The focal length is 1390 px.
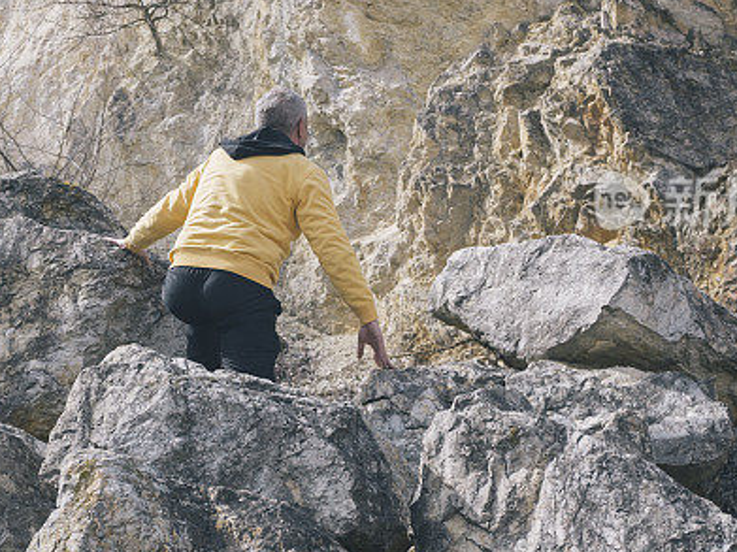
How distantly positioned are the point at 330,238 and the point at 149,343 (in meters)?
0.98

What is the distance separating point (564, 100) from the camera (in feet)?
22.1

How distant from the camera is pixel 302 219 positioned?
17.5 feet

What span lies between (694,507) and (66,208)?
10.8ft

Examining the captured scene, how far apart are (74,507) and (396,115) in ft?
14.7

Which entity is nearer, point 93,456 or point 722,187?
point 93,456

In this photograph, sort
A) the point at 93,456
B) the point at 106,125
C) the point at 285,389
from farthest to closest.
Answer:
the point at 106,125, the point at 285,389, the point at 93,456

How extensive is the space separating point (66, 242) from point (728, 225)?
9.43ft

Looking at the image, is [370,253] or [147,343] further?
[370,253]

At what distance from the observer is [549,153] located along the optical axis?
6763 millimetres

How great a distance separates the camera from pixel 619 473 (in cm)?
415

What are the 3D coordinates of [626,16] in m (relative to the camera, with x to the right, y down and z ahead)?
(1.30, -1.32, 7.12)

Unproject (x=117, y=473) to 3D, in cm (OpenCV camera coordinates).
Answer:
(-69, 54, 381)

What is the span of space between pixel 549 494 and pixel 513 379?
3.46 ft

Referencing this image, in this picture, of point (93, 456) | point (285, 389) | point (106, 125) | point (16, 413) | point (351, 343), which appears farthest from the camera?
point (106, 125)

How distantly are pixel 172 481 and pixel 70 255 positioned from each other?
7.09 feet

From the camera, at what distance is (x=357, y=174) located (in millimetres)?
7902

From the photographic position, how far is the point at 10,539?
4409mm

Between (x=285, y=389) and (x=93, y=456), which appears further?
(x=285, y=389)

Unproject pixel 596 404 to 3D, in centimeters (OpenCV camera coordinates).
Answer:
(80, 45, 505)

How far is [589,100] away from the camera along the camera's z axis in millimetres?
6622

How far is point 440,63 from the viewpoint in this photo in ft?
25.9

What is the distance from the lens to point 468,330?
18.8 ft
